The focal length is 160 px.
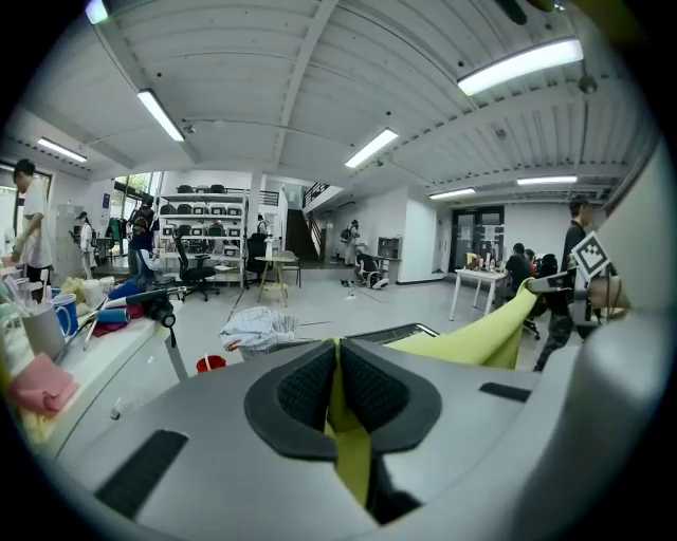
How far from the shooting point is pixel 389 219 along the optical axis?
170.78 inches

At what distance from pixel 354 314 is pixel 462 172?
12.258ft

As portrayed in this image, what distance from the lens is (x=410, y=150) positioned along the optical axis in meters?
2.159

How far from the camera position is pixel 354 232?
15.892ft

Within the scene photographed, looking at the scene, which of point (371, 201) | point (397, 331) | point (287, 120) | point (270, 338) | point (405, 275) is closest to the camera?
point (397, 331)

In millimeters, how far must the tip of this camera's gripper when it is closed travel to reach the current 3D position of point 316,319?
1946

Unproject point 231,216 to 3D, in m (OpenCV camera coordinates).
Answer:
(-2.017, -0.945, 2.693)

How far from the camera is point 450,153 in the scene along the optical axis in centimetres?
215.4

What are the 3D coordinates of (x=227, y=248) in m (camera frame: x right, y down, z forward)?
(-2.118, -0.315, 2.789)

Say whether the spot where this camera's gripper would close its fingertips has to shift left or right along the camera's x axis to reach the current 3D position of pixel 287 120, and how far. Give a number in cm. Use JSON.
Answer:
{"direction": "left", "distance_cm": 65.6}

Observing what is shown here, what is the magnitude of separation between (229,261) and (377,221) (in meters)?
4.170

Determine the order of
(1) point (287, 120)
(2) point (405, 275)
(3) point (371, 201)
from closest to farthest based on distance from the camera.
1. (1) point (287, 120)
2. (2) point (405, 275)
3. (3) point (371, 201)

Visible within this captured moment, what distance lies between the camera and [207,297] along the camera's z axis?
2148mm

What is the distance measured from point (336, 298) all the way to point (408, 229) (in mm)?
2684

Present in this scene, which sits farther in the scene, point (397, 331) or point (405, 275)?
point (405, 275)

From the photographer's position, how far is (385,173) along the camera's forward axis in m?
3.414

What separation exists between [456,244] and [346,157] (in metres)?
4.474

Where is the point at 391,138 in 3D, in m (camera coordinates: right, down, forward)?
(0.727, -1.626, 1.673)

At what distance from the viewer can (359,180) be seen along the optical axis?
11.987 feet

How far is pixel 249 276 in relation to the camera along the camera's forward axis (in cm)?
319.7

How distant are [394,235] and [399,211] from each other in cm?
65.2

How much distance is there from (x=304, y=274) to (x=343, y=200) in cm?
348.7

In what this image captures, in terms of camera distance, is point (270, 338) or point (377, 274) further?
point (377, 274)

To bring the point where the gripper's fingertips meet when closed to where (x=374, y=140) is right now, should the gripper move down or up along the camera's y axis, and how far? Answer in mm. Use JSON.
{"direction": "up", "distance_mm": 1708}

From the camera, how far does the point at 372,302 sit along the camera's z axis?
2.678 m

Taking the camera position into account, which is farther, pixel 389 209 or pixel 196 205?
pixel 389 209

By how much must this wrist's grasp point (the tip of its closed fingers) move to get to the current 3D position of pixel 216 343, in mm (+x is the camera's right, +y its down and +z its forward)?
(-1120, 689, 1082)
